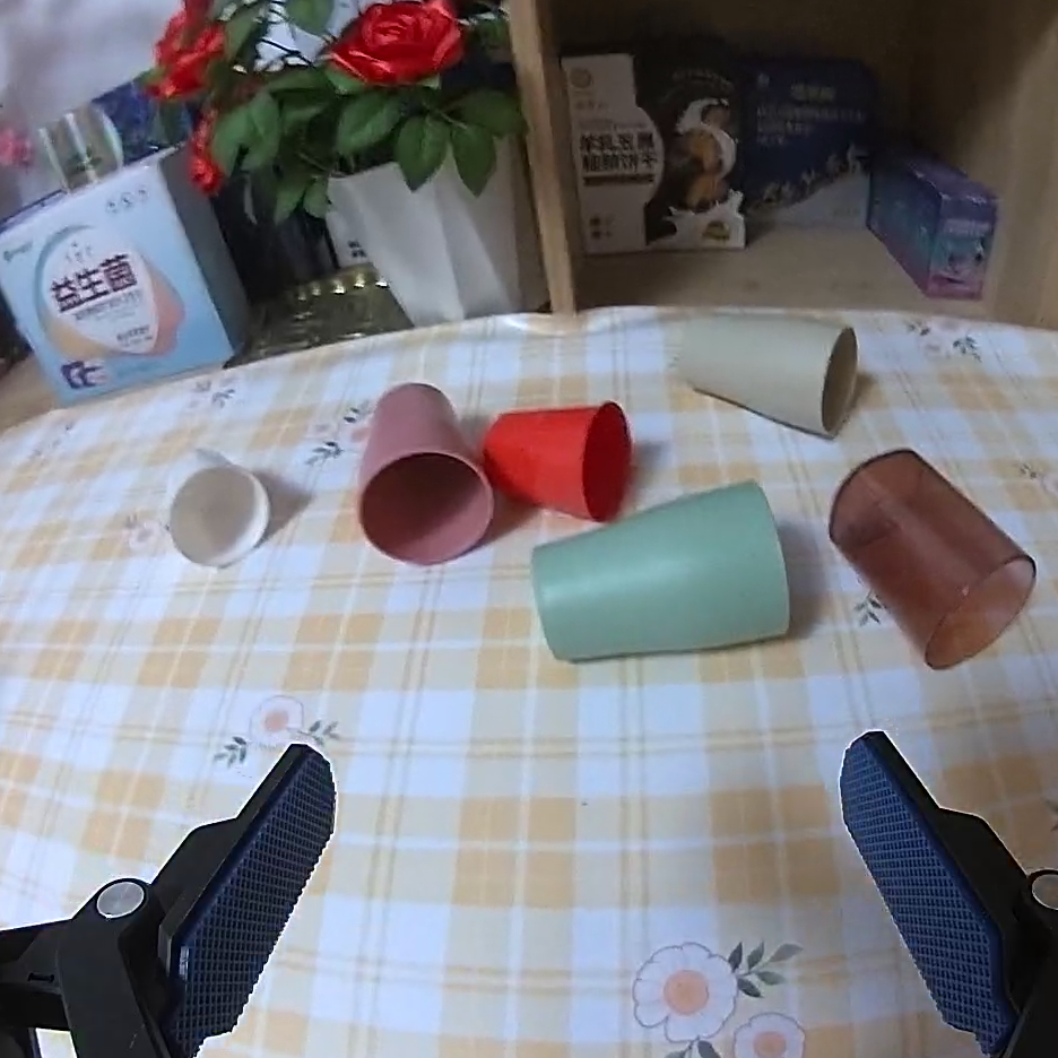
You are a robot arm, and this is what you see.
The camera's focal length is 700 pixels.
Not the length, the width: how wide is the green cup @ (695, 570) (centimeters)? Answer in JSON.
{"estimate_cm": 6}
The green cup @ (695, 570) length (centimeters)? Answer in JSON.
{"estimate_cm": 10}
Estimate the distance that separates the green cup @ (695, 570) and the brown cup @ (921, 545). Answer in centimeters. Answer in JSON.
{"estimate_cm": 10}
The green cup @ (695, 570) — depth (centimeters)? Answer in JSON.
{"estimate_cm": 28}
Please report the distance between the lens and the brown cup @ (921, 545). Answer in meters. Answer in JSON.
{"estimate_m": 0.28}
